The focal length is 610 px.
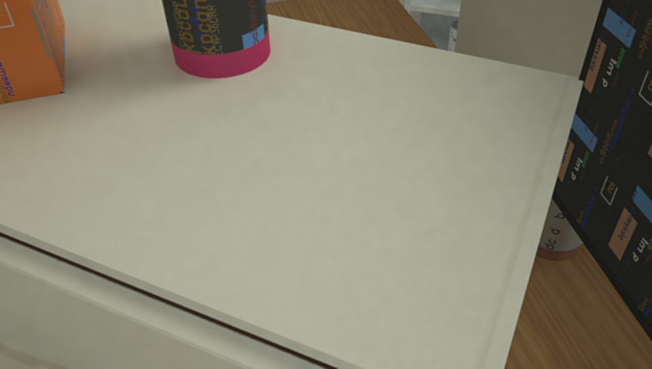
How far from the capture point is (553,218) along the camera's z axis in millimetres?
615

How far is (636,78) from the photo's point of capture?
0.402 metres

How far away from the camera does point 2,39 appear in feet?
0.986

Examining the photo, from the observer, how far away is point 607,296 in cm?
61.5

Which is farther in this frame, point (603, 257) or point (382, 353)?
point (603, 257)

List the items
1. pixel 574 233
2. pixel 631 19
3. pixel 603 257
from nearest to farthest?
pixel 631 19 → pixel 603 257 → pixel 574 233

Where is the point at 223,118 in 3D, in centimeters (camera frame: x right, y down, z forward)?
(-5.2, -3.4, 30.9)

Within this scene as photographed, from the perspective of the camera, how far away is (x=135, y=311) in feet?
0.758

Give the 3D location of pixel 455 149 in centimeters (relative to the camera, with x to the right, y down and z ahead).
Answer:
(6.1, -1.7, 28.7)

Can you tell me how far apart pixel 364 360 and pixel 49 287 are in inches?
5.17

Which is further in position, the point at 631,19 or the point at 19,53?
the point at 631,19

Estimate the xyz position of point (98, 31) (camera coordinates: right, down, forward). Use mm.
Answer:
(-143, -96, 381)

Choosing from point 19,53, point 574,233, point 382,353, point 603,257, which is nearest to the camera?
point 382,353

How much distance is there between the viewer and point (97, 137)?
29.9 centimetres

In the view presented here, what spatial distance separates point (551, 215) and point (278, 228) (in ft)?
1.444

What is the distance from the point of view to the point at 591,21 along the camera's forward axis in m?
0.870

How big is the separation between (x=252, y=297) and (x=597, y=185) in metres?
0.337

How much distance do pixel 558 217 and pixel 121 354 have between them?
0.480 metres

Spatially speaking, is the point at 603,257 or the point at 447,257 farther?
the point at 603,257

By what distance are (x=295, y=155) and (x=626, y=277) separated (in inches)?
11.60

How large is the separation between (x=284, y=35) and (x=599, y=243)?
29.2 centimetres

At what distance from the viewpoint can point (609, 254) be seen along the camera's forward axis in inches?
18.17

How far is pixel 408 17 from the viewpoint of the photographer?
1074mm
